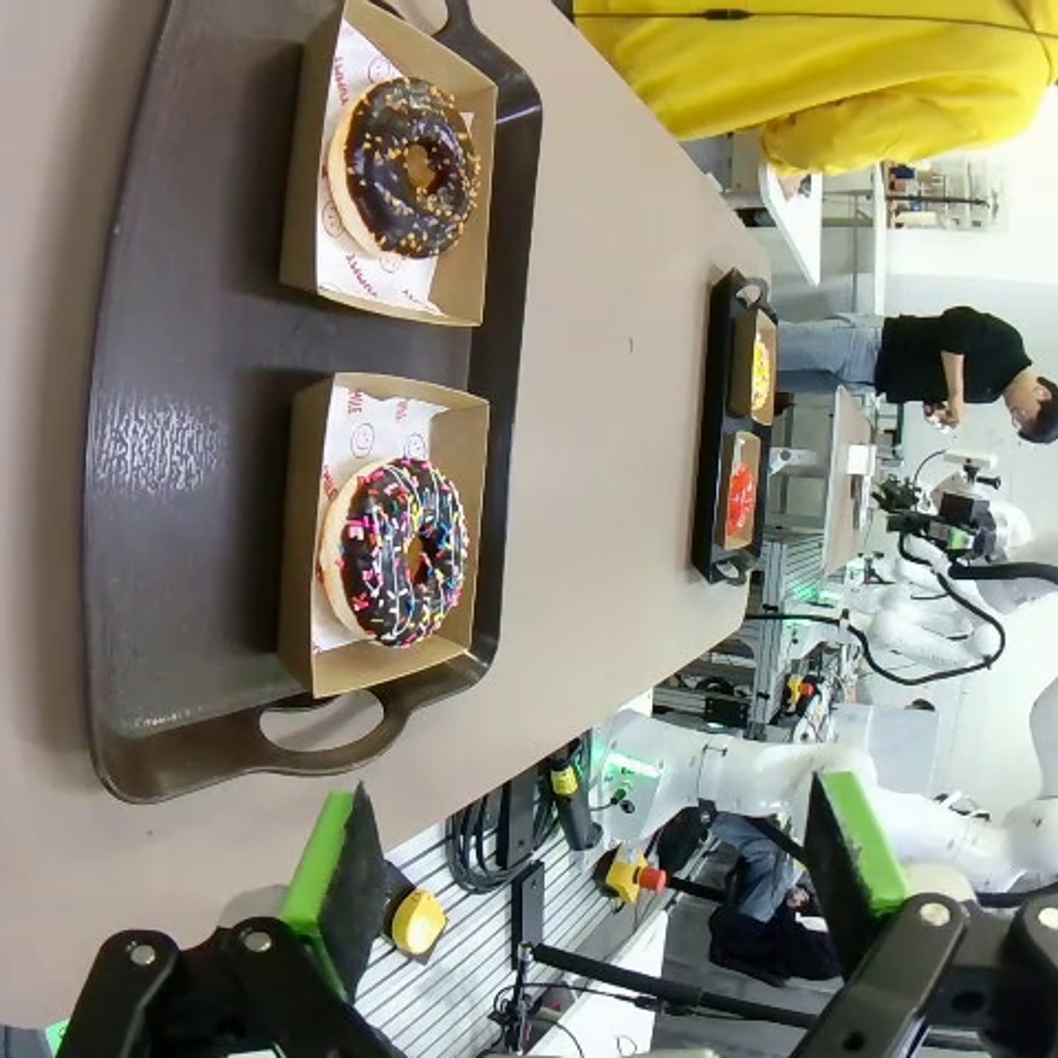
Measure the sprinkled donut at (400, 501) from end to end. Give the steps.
True size ≈ 8.7 cm
Opposite edges: (393, 461), (393, 644)
Size in pixels = 644 − 461 = 183 px
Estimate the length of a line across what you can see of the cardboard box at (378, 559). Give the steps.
True size ≈ 15.1 cm
Opposite edges: (369, 686), (393, 378)
Size in pixels = √((393 − 369)² + (686 − 378)²) = 309 px
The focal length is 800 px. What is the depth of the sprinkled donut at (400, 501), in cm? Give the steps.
Depth = focal length × true size / size in pixels = 800 × 8.7 / 183 = 38.0 cm
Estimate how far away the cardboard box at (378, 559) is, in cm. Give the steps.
Depth = focal length × true size / size in pixels = 800 × 15.1 / 309 = 39.1 cm
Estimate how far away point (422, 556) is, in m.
0.387
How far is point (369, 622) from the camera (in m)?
0.360
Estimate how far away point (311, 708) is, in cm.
37.7
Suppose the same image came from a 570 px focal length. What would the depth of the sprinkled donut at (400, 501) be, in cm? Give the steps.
Depth = focal length × true size / size in pixels = 570 × 8.7 / 183 = 27.1 cm
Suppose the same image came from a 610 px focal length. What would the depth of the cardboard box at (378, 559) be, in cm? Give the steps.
Depth = focal length × true size / size in pixels = 610 × 15.1 / 309 = 29.8 cm
